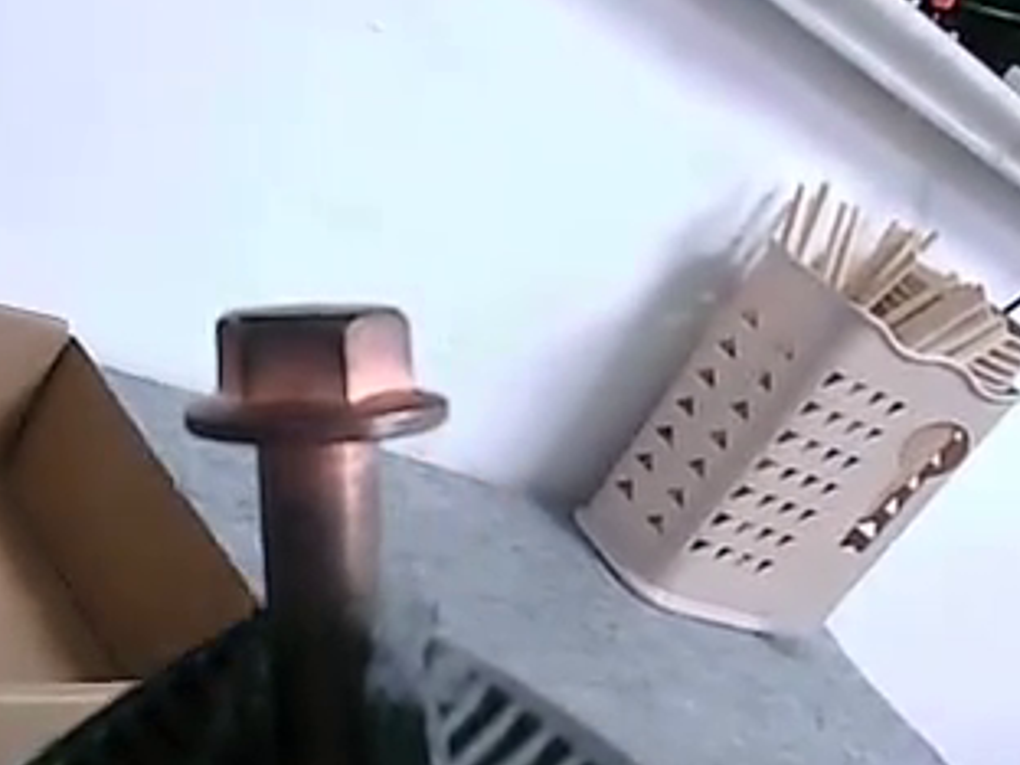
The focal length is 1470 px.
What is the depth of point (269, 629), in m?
0.120
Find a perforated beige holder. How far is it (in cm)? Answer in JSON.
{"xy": [805, 436], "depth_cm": 63.8}
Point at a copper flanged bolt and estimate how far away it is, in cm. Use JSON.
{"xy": [318, 380], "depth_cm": 11.4}
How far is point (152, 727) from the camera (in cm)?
11.4
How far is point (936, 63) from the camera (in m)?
0.631
